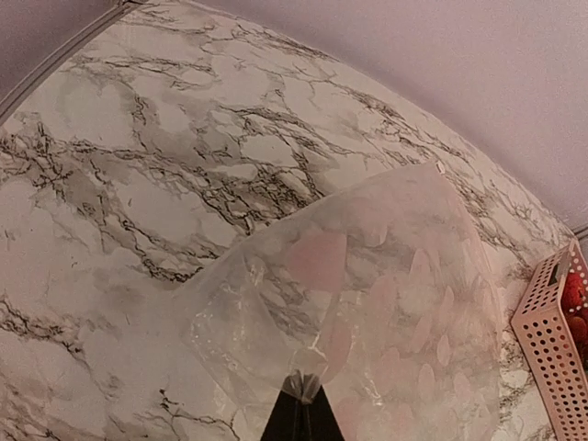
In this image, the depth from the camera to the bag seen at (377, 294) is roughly 0.278 m.
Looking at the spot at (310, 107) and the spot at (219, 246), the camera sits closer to the spot at (219, 246).
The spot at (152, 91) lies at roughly 0.277 m from the camera.
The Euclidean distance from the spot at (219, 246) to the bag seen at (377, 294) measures 0.149 m.
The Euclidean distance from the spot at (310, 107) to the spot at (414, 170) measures 0.158 m.
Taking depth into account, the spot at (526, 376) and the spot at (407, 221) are 0.291 m apart.
